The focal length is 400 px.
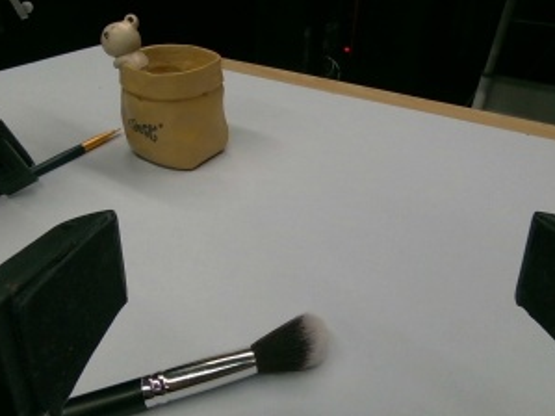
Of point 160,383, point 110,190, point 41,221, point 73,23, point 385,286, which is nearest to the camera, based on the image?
point 160,383

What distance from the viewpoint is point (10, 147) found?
10.52 inches

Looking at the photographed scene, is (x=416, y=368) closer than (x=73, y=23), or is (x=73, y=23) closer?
(x=416, y=368)

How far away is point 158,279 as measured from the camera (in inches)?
8.73

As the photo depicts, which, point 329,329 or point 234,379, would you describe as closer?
point 234,379

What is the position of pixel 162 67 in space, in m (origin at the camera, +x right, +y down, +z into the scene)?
(-0.093, -0.114, 0.327)

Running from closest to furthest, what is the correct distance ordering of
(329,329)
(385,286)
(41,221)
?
(329,329), (385,286), (41,221)

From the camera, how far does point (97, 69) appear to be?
1.731ft

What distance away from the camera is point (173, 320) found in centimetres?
19.9

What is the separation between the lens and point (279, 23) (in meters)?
1.509

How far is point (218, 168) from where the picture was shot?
0.320 metres

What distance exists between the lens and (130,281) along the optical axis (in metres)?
0.219

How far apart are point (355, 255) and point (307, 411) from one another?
99 mm

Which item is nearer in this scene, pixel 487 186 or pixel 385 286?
pixel 385 286

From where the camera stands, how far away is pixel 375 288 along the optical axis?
0.704 feet

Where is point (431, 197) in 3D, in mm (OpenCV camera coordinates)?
(110, -7, 286)

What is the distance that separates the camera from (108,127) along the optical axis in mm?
386

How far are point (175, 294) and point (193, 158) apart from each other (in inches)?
5.08

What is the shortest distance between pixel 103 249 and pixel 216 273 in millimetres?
149

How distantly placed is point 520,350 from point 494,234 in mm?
87

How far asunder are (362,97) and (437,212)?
0.267 meters

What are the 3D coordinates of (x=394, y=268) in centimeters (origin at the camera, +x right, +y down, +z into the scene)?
(6.6, 3.4, 22.8)

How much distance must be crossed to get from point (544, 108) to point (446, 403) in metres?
1.647
